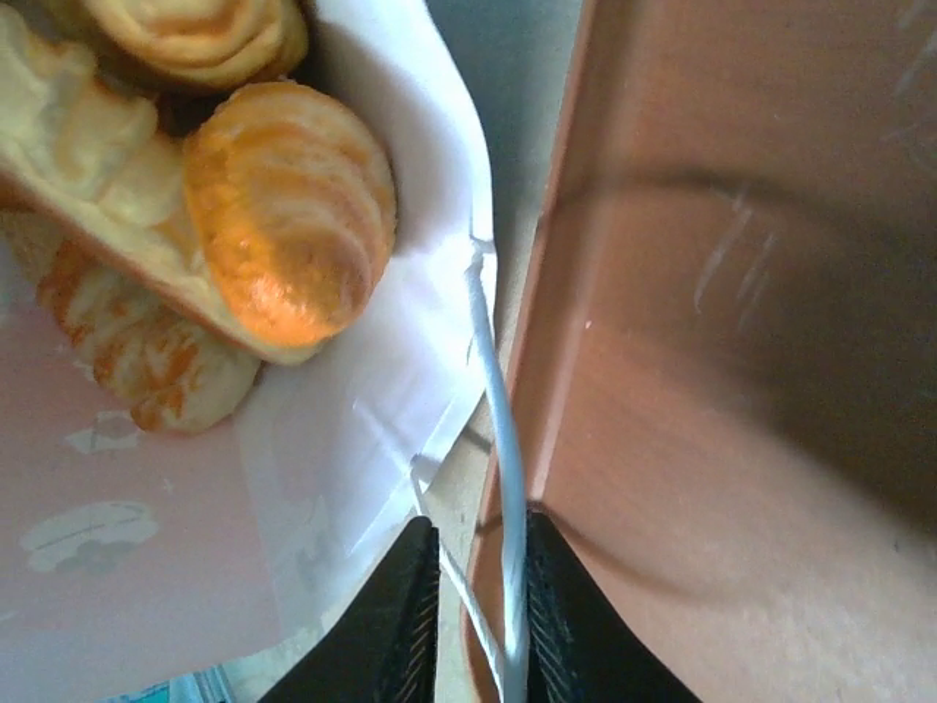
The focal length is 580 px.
From the camera's point of view, which way should the gripper move to get away from the orange-brown roll @ column 295, row 207, left or right?
Answer: right
Relative to the gripper, which way, left or right in the camera view, is the orange-brown roll @ column 295, row 207's sideways misalignment?
Answer: left
